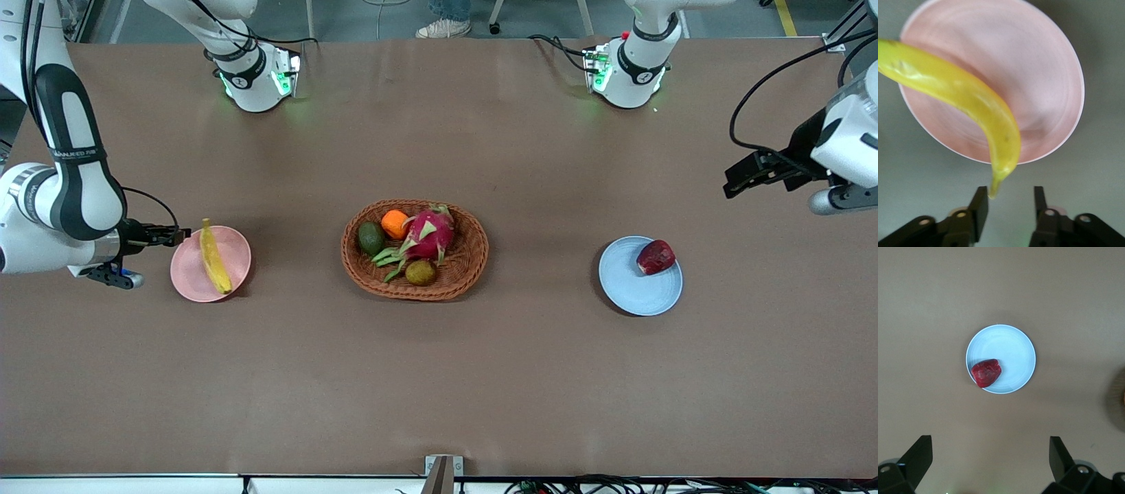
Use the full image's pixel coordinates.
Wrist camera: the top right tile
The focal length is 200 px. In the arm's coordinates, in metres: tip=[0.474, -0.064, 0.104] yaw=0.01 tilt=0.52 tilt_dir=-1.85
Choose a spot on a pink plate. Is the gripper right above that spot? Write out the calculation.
Pink plate: at (1032, 77)
Where the gripper would land: (1020, 152)
Error right in the picture ≈ 0.007 m
Error up in the picture ≈ 0.062 m
Picture right, in the arm's axes = (cos(yaw), sin(yaw)) = (cos(0.01), sin(0.01)) = (1.000, 0.010)
Picture up, in the arm's axes = (-sin(yaw), cos(yaw)) = (-0.010, 1.000)
Move = error right × picture right + error up × picture up = 0.007 × (1.000, 0.010) + 0.062 × (-0.010, 1.000) = (0.006, 0.062) m
Goal = tip + move = (0.474, -0.064) + (0.006, 0.062) = (0.480, -0.002) m
Distance to move = √(0.006² + 0.062²) = 0.062 m
Lined up (within 0.02 m)? 0.062 ≥ 0.02, so no
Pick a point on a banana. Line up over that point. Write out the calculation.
Banana: at (961, 92)
Where the gripper would land: (1020, 152)
Error right in the picture ≈ -0.047 m
Error up in the picture ≈ 0.068 m
Picture right, in the arm's axes = (cos(yaw), sin(yaw)) = (cos(0.01), sin(0.01)) = (1.000, 0.010)
Picture up, in the arm's axes = (-sin(yaw), cos(yaw)) = (-0.010, 1.000)
Move = error right × picture right + error up × picture up = -0.047 × (1.000, 0.010) + 0.068 × (-0.010, 1.000) = (-0.048, 0.068) m
Goal = tip + move = (0.474, -0.064) + (-0.048, 0.068) = (0.426, 0.004) m
Distance to move = √((-0.048)² + 0.068²) = 0.083 m
Lined up before the move (within 0.02 m)? 0.083 ≥ 0.02, so no
